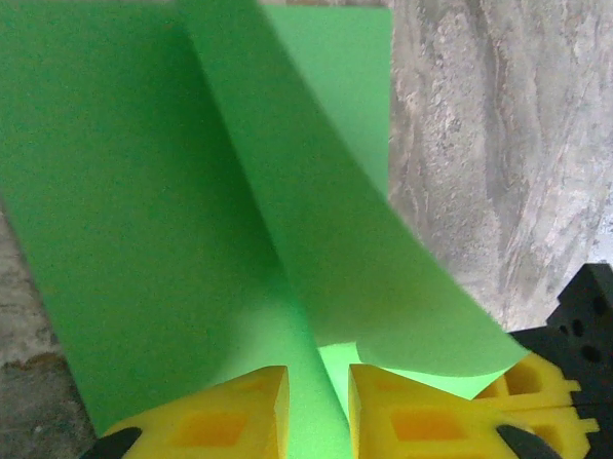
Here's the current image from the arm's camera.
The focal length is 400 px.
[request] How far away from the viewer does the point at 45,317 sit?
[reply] 0.066 meters.
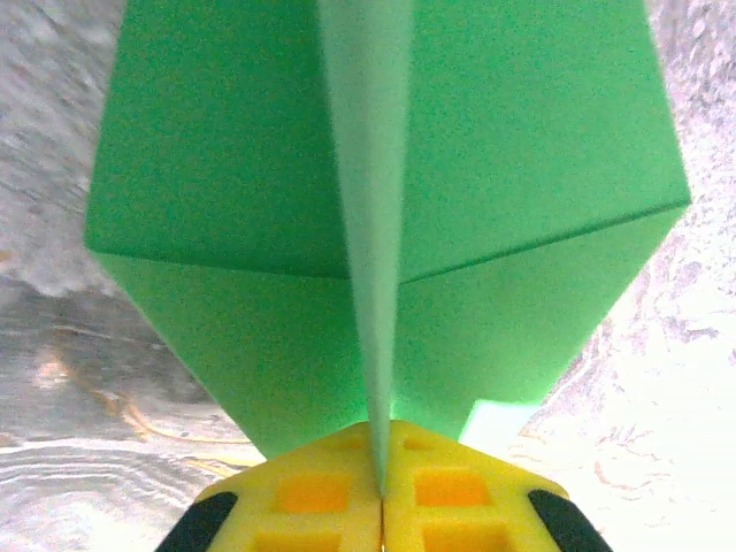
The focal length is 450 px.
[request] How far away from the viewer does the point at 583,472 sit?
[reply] 0.170 meters.
